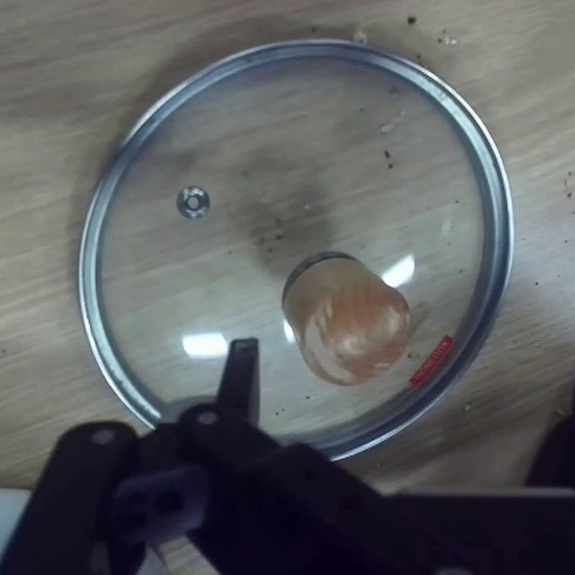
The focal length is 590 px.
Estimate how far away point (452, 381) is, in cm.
26.6
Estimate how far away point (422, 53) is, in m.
0.21
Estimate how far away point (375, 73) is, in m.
0.20
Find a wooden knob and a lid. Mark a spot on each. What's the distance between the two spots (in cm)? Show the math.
Wooden knob: at (346, 310), depth ≈ 17.4 cm
Lid: at (315, 152), depth ≈ 21.1 cm
Offset in the image plane ≈ 5.6 cm
Depth offset = 21.1 - 17.4 = 3.7 cm
Straight-line distance = √(offset in the image plane² + depth offset²) = √(5.6² + 3.7²) = 6.7 cm
